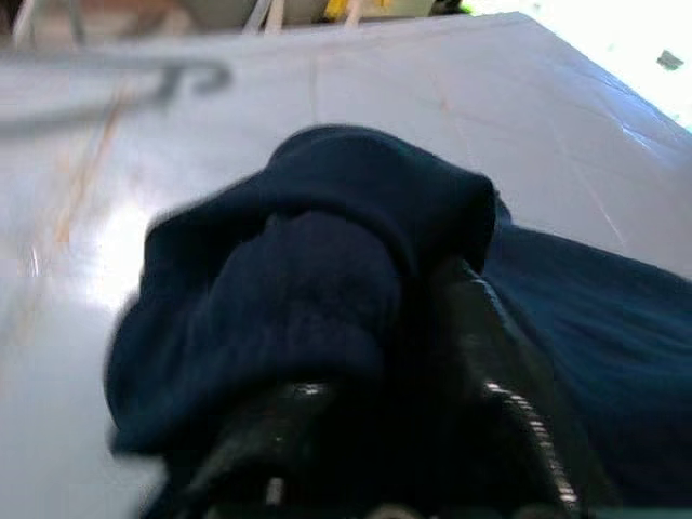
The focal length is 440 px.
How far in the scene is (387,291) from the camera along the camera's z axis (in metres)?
0.066

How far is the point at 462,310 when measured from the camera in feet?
0.226

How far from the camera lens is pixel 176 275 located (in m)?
0.081

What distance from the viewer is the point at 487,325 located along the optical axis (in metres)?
0.066

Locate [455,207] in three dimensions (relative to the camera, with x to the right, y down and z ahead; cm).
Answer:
(2.4, -1.0, 9.6)

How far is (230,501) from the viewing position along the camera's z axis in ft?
0.204

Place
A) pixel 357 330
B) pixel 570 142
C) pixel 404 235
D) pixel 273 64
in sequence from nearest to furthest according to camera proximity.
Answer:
pixel 357 330
pixel 404 235
pixel 273 64
pixel 570 142

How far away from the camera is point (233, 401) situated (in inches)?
2.37

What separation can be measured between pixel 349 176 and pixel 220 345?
40 mm

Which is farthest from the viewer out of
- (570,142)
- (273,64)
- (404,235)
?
(570,142)

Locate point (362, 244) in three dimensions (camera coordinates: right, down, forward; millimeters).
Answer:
(3, -1, 71)

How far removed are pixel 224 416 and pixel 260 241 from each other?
1.09 inches

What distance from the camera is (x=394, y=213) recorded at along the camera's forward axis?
8.4cm

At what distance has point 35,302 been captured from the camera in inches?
5.87

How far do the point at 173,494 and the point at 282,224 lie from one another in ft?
0.144

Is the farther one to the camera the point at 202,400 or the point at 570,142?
the point at 570,142

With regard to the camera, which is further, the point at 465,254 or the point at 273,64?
the point at 273,64

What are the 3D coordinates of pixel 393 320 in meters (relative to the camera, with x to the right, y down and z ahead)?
(0.007, 0.010, 0.066)

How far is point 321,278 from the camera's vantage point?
0.064 metres

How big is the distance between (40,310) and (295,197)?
11.9 cm

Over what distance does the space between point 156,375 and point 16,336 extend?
97mm

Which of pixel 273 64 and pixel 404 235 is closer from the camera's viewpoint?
pixel 404 235
